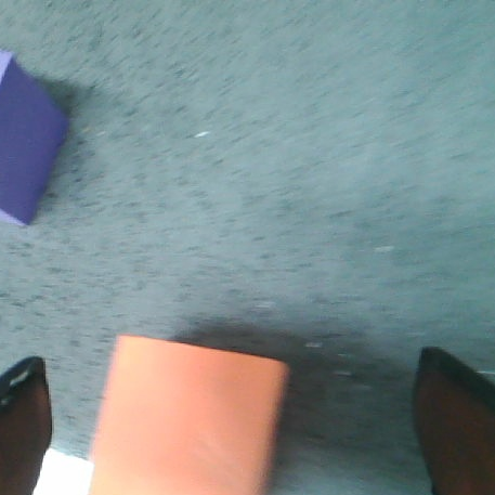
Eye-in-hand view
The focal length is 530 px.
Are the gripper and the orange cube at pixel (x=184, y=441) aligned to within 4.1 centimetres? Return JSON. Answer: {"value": false}
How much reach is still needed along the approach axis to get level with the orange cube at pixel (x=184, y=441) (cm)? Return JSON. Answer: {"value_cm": 4.6}
